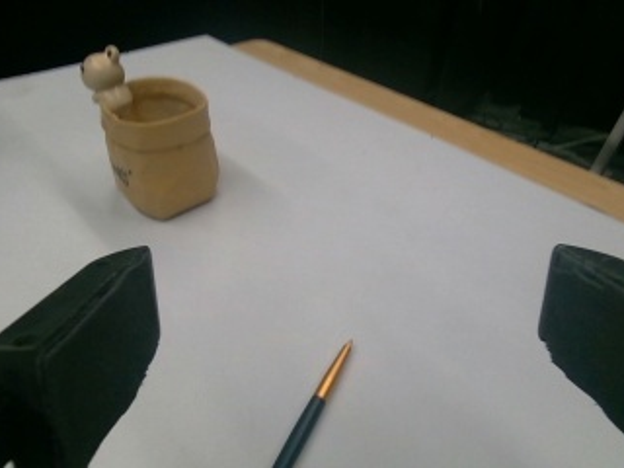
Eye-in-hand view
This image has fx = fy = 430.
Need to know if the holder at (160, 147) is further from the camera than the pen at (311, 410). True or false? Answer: true
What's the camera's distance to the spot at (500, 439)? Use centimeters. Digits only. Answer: 20.0
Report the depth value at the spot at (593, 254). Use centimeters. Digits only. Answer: 7.7
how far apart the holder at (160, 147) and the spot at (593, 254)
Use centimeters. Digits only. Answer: 25.1
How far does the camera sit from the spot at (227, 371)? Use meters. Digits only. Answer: 0.220
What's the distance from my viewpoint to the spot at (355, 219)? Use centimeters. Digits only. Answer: 32.2
